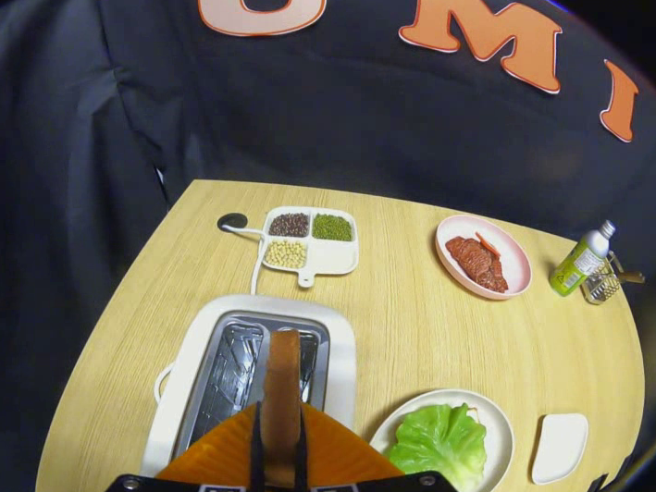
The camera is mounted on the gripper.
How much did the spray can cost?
The photo doesn't show what the can cost.
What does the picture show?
A gripper reaches over a light wooden table holding a white appliance, a divided dish of beans, a pink plate of what looks like meat, and a plate of leafy greens, with a dark curtain and orange letters behind.
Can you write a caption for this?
A robot's-eye view of a table set with food and kitchen items.
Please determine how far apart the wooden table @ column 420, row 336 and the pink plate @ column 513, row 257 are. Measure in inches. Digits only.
12.3
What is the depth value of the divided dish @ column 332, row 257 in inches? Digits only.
17.9
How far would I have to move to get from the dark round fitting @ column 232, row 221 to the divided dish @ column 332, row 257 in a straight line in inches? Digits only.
7.8
